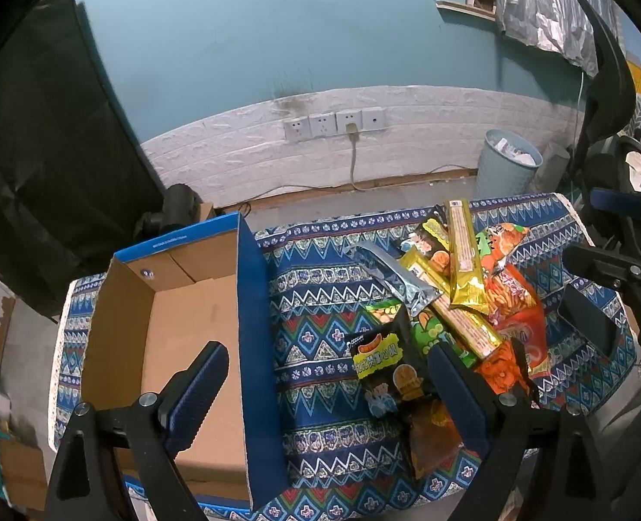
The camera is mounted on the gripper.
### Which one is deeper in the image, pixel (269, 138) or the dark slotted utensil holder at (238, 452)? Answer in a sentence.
There isn't a dark slotted utensil holder in this view.

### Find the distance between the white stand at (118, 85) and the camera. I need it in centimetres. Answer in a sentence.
I can't spot any white stand.

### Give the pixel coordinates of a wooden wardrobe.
This image doesn't seem to have a wooden wardrobe in it.

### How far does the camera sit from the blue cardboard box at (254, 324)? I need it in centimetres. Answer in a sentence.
It's 26.0 cm away.

